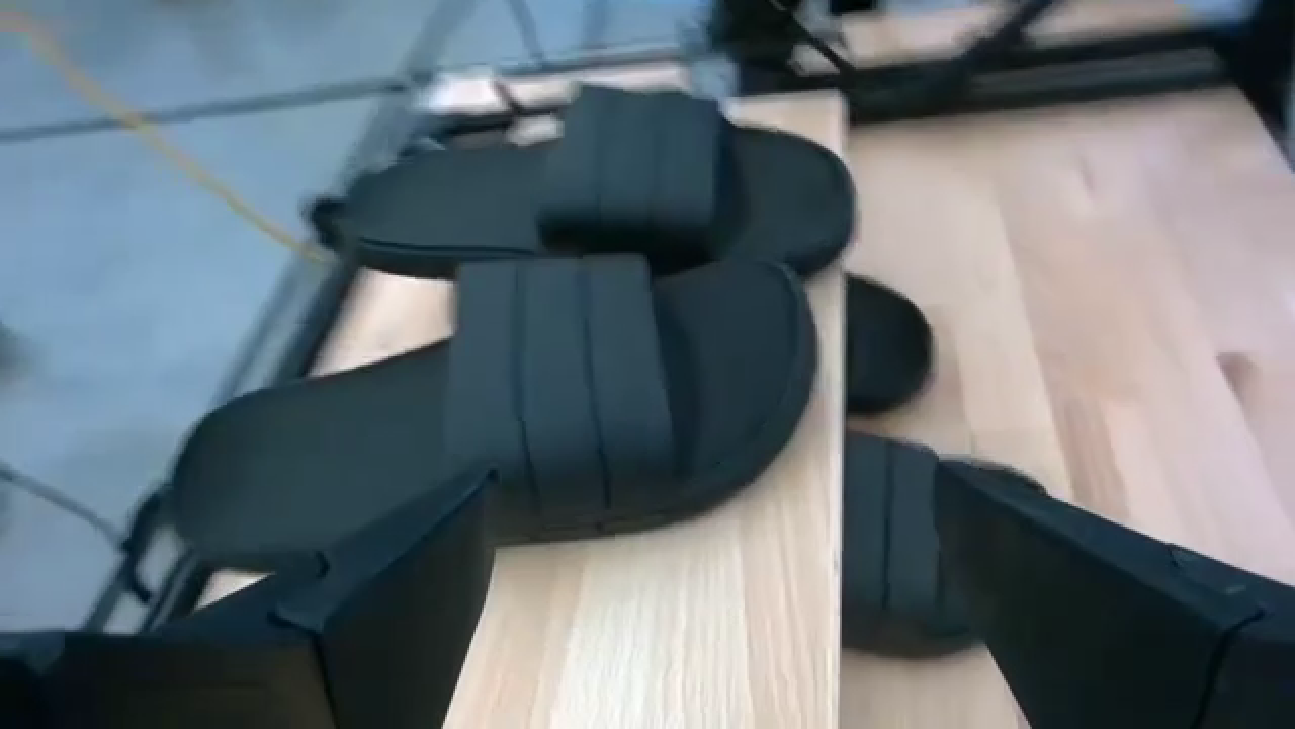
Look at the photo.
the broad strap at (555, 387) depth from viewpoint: 0.22 meters
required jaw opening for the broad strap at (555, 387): 0.07 meters
